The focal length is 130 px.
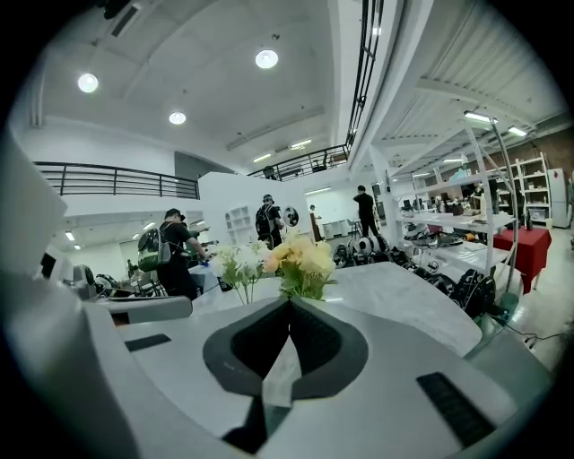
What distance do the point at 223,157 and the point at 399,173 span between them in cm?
654.5

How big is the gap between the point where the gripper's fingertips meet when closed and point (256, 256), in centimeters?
21.5

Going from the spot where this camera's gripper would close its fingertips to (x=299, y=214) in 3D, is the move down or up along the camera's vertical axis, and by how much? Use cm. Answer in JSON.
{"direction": "up", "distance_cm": 52.5}

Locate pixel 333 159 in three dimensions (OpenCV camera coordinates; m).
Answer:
(1.671, -2.820, 4.798)

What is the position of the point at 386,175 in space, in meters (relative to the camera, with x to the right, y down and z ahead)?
(1.938, -1.136, 2.297)

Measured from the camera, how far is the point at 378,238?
2652 mm

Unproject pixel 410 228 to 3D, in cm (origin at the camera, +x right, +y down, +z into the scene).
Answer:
(228.3, -5.9, 208.4)

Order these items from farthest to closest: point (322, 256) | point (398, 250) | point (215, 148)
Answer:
point (215, 148), point (398, 250), point (322, 256)

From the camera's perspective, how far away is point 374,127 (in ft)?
6.29

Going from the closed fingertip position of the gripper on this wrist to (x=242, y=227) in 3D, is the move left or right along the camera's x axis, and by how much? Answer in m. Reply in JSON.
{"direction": "left", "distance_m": 1.453}

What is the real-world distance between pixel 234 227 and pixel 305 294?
4.17 meters

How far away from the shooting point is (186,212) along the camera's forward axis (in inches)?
153.18

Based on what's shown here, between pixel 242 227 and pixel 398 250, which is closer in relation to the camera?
pixel 398 250

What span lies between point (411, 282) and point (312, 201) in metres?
5.02

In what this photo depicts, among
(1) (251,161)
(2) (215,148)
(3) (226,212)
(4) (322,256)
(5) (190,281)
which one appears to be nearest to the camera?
(4) (322,256)

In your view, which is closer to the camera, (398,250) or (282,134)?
(398,250)

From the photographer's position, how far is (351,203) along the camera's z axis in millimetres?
5021

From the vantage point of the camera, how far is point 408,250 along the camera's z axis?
2109 millimetres

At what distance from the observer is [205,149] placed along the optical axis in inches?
182.30

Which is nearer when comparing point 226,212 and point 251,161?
point 226,212

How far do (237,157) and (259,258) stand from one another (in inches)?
280.96

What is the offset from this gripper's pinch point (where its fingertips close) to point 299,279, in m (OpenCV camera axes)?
(0.025, 0.045, 0.159)

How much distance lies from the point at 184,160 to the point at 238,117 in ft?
8.68

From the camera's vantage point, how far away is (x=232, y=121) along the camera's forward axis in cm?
407.0

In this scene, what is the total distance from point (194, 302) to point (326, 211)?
510.0cm

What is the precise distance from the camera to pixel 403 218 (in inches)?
83.78

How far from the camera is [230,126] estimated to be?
14.181ft
